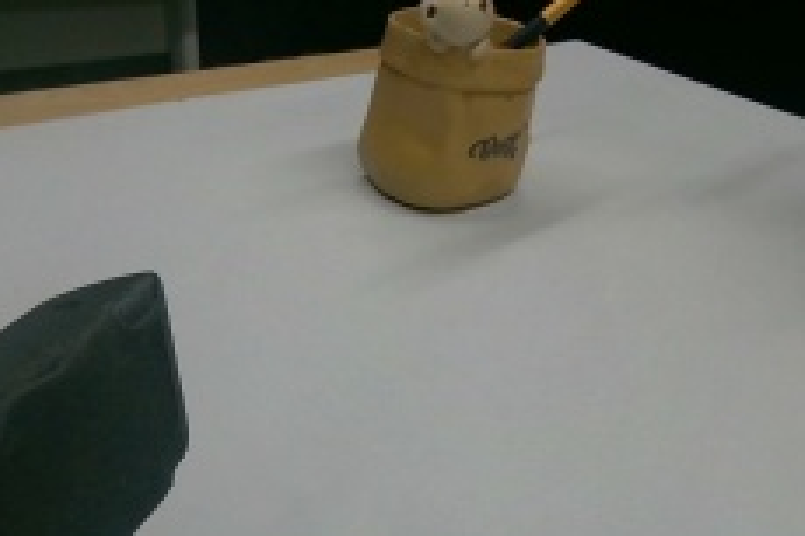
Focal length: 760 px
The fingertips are eleven centimetres off the table.
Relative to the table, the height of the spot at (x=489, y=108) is five centimetres.
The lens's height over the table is sixteen centimetres.
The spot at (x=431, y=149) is three centimetres above the table.
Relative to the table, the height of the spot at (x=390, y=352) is zero centimetres.
